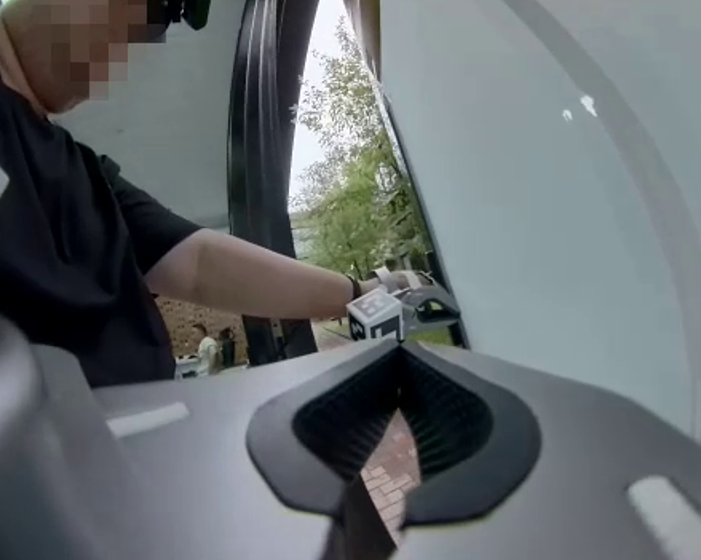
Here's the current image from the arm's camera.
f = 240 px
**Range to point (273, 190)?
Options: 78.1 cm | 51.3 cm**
51.3 cm

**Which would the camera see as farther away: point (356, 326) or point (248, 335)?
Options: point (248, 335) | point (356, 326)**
point (248, 335)

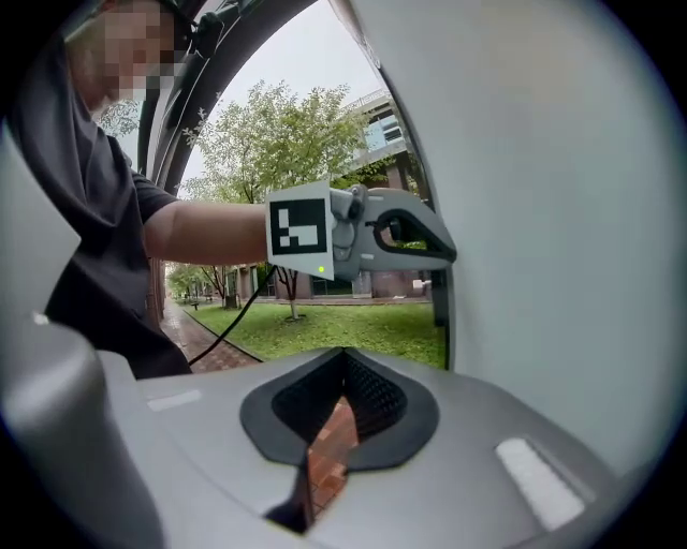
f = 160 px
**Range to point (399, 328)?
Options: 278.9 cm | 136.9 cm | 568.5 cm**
278.9 cm

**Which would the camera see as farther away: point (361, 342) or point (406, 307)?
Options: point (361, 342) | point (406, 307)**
point (406, 307)

